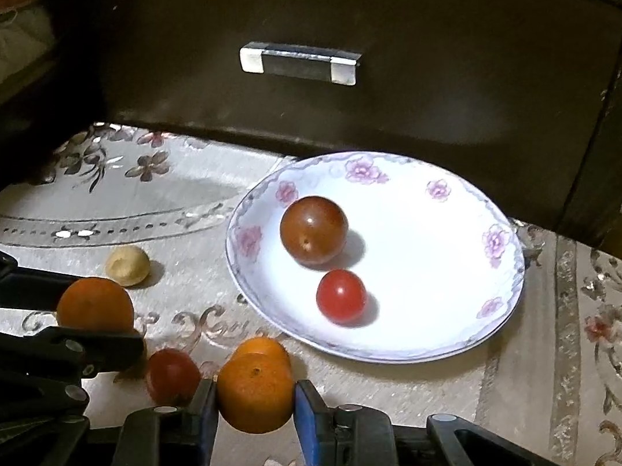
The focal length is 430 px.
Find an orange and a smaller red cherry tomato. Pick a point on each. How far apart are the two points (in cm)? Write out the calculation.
Orange: at (255, 384), depth: about 13.5 cm
Smaller red cherry tomato: at (342, 294), depth: about 22.0 cm
Offset across the image: about 5.2 cm
Depth offset = 22.0 - 13.5 = 8.5 cm
Total distance = sqrt(offset across the image^2 + depth offset^2) = sqrt(5.2^2 + 8.5^2) = 10.0 cm
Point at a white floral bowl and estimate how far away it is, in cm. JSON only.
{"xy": [439, 261], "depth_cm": 25.8}
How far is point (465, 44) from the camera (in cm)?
22.6
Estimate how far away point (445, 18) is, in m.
0.219
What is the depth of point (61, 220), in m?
0.322
